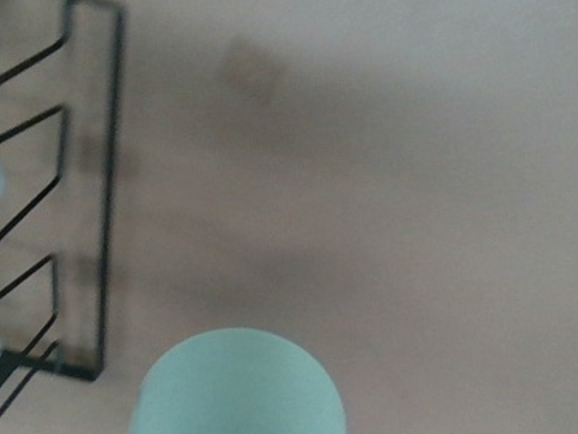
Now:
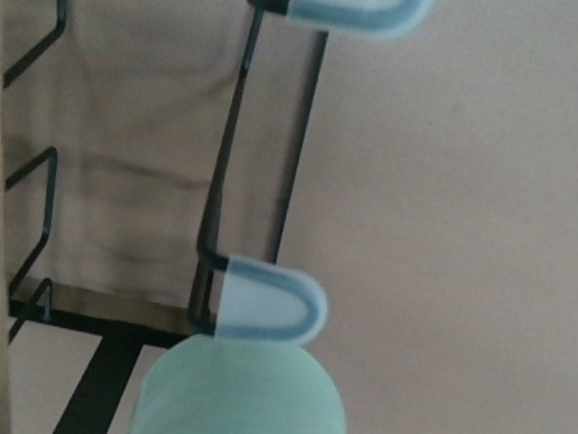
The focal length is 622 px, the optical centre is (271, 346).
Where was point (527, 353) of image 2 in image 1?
hidden
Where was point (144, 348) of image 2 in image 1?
[18, 369]
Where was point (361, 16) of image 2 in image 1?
out of view
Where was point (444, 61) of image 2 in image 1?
[201, 168]
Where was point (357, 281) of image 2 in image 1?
[169, 323]
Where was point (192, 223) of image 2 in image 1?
[44, 278]
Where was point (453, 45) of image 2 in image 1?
[206, 157]
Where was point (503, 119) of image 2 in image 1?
[252, 208]
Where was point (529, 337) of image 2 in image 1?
hidden
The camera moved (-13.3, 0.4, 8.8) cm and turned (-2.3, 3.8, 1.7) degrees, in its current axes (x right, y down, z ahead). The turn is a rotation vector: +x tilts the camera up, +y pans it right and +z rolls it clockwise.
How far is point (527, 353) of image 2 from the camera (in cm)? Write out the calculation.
In image 1: hidden, so can't triangulate
Depth by eye ≈ 31.9 cm
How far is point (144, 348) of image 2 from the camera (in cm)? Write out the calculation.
In image 1: (18, 369)
Lens distortion: small
Corrected for the turn = (18, 369) rotated by (2.3, -3.8, -1.7) degrees = (-31, 353)
Parallax in x = -31 - 144 = -175 px
Pixels from centre = -31 - 271 = -302 px
Depth = (focal length × move right - pixels from centre × move ahead) / parallax = (622 × (-13.3) - (-302) × 8.8) / (-175) = (-8272.6 - (-2657.6)) / (-175) = -5615 / (-175) = 32.1 cm
